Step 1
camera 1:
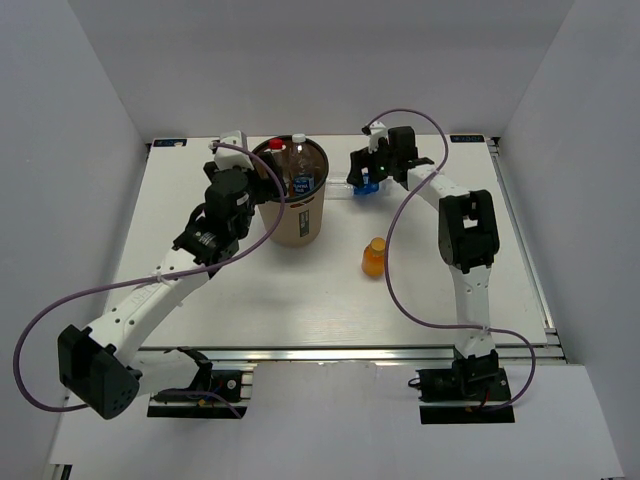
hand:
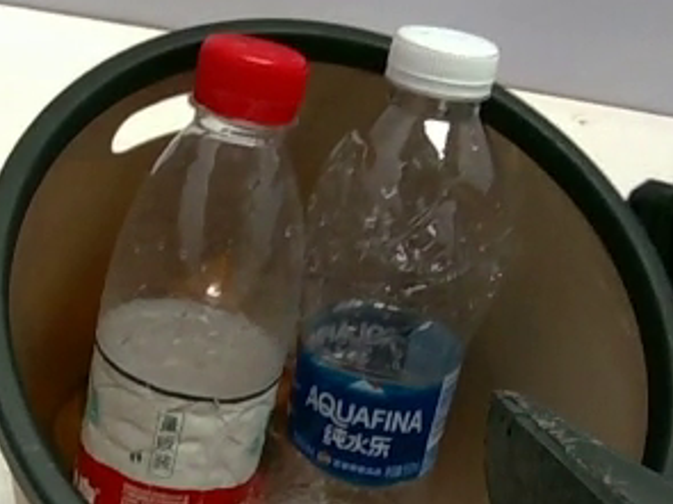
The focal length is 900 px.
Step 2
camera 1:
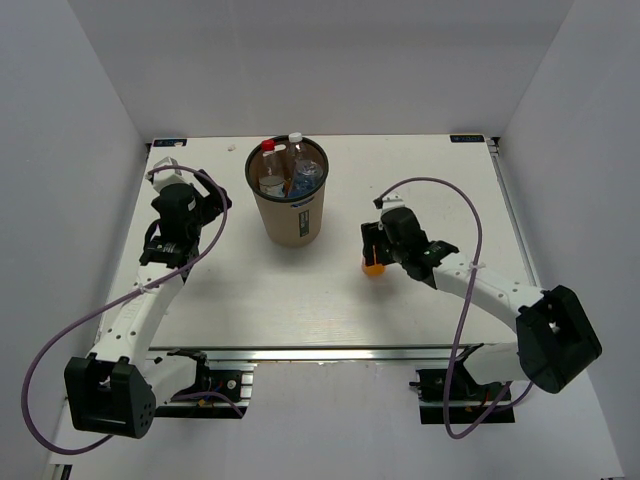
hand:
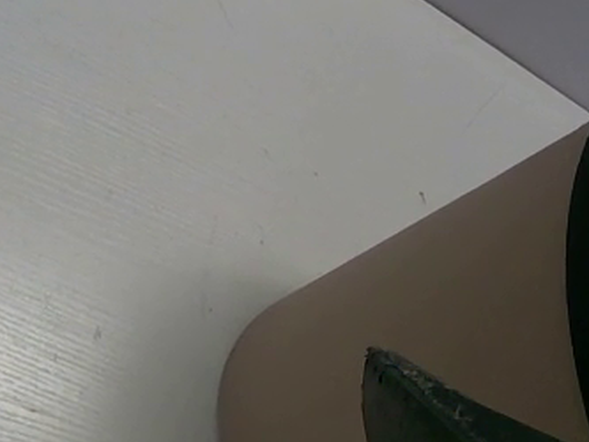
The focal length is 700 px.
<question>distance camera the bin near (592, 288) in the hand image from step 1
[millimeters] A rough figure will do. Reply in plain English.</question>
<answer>The image puts the bin near (592, 288) in the hand image from step 1 at a depth of 293 mm.</answer>
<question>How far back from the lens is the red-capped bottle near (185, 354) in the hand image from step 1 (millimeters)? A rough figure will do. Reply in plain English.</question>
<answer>The z-distance from the camera to the red-capped bottle near (185, 354) in the hand image from step 1 is 268 mm.</answer>
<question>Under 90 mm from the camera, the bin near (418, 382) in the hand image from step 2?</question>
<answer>no</answer>
